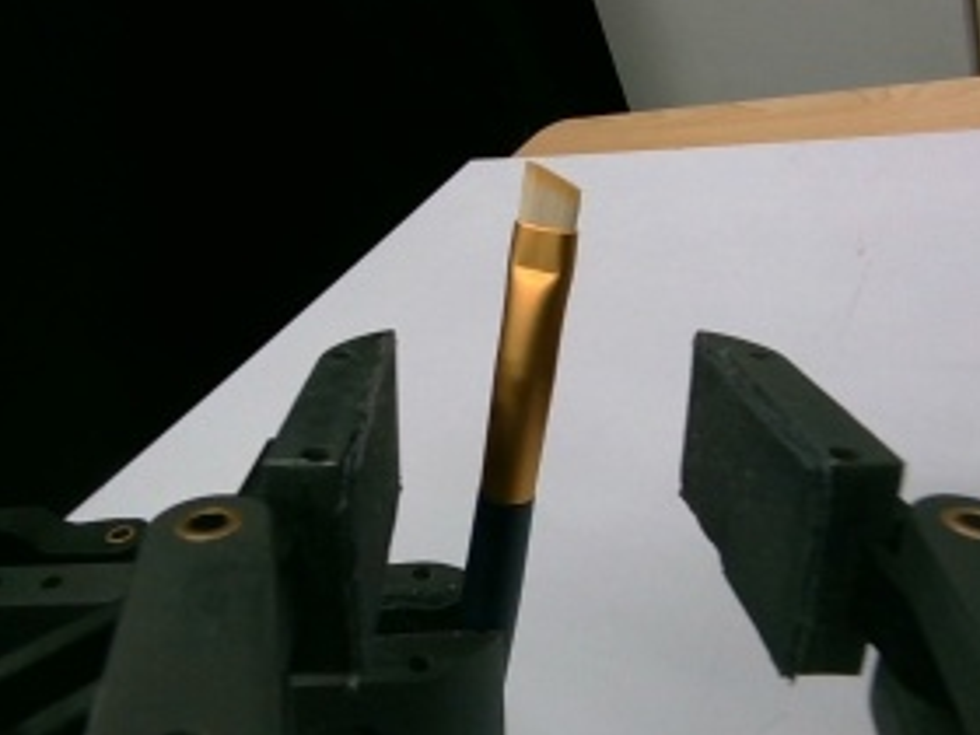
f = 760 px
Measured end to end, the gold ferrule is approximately 3.5 cm.
